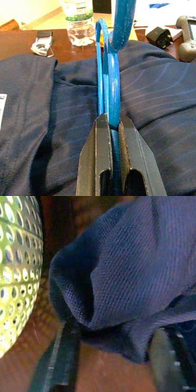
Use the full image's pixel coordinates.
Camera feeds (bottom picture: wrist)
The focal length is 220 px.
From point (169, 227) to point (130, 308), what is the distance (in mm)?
32

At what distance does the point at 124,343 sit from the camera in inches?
3.69

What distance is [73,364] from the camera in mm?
73

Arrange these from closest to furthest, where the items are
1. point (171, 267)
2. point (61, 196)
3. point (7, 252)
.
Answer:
point (171, 267)
point (7, 252)
point (61, 196)

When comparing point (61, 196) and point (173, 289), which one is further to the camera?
point (61, 196)

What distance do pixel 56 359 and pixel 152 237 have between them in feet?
0.175

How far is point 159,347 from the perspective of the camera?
8.4cm

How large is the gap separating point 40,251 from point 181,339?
0.115 m

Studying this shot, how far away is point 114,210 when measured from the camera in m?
0.093

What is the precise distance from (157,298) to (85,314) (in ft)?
0.099

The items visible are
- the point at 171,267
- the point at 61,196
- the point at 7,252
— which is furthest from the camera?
the point at 61,196

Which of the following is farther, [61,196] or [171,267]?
[61,196]

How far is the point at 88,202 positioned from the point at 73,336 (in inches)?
4.06

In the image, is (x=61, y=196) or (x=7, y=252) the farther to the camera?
(x=61, y=196)

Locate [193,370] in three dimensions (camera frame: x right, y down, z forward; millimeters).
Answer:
(31, 25, 69)

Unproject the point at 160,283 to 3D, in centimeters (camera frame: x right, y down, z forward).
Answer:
(2.2, -0.4, 7.5)

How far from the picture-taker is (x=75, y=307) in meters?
0.090

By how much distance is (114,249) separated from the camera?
0.080m

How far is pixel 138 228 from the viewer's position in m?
0.077

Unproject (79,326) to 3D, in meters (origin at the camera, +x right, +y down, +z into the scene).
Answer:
(-0.008, 0.013, 0.089)

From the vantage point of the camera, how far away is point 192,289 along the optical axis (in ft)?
0.264

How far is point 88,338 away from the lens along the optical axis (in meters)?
0.097
